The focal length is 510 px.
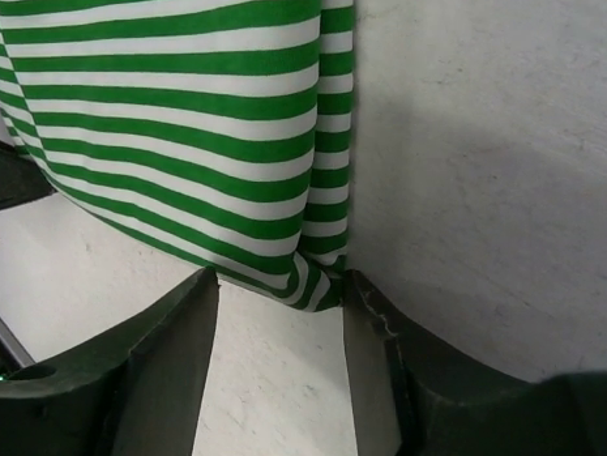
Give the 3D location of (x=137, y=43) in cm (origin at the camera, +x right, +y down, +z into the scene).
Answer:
(-4.5, -5.0, 13.8)

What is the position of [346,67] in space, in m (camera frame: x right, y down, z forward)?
(0.010, -0.037, 0.119)

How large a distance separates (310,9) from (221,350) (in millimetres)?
152

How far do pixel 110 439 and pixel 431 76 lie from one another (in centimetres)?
9.2

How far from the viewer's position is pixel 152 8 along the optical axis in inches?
5.13

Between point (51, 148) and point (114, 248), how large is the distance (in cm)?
7.6

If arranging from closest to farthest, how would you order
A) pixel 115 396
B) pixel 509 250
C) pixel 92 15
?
pixel 115 396 < pixel 509 250 < pixel 92 15

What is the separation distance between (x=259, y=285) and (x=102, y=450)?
0.078 meters

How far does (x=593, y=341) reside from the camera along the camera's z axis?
0.351ft

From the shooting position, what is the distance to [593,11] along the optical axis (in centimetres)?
8.7

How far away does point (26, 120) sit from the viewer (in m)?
0.205

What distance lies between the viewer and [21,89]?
0.624ft

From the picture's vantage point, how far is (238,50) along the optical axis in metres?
0.113

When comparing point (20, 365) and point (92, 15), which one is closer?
point (92, 15)

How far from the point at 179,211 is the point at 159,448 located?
7.6 centimetres

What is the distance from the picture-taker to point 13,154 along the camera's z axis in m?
0.239

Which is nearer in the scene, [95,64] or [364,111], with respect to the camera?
[364,111]

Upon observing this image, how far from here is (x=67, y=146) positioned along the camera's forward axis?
0.182 metres

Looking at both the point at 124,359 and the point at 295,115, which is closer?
the point at 124,359

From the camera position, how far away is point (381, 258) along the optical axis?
5.45 inches

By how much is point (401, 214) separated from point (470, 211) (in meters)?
0.019

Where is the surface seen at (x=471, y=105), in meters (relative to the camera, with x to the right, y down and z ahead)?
(0.035, -0.026, 0.107)

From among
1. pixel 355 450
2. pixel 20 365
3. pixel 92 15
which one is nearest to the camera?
pixel 92 15
